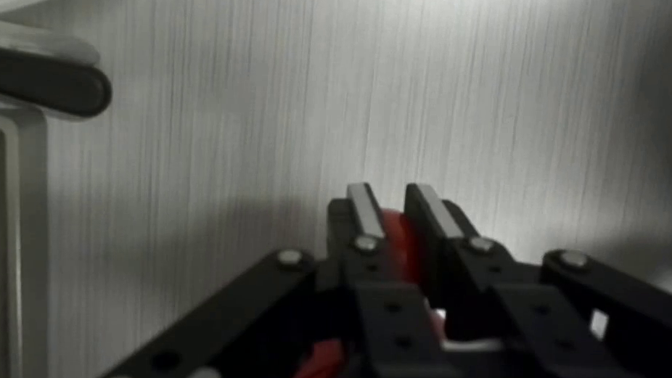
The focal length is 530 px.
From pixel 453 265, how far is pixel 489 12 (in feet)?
0.466

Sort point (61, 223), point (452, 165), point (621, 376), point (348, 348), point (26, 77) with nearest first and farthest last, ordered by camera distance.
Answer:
1. point (621, 376)
2. point (348, 348)
3. point (26, 77)
4. point (61, 223)
5. point (452, 165)

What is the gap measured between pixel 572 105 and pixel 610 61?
0.084 ft

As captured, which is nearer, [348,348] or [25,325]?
[348,348]

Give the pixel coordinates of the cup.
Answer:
(400, 242)

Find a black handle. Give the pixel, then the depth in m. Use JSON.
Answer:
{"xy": [38, 78], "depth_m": 0.192}

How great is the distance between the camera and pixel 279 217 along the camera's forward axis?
0.231m

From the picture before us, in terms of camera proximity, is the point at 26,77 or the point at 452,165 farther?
the point at 452,165

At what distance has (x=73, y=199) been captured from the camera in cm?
21.4

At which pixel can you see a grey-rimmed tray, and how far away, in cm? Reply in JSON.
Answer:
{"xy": [29, 249], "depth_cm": 19.2}

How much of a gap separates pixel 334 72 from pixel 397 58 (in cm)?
2.8

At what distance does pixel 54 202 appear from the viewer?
0.699 feet

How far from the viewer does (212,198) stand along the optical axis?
0.736ft

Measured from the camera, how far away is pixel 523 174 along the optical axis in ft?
0.814

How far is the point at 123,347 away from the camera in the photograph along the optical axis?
229 mm

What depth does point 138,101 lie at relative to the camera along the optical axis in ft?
0.694

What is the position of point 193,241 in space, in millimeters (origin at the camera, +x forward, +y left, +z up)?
(226, 61, -22)

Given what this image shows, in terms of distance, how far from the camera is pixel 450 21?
229mm

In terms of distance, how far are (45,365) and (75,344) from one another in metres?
0.014

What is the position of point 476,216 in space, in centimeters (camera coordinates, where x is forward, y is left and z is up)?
(24.8, -6.3, -1.2)
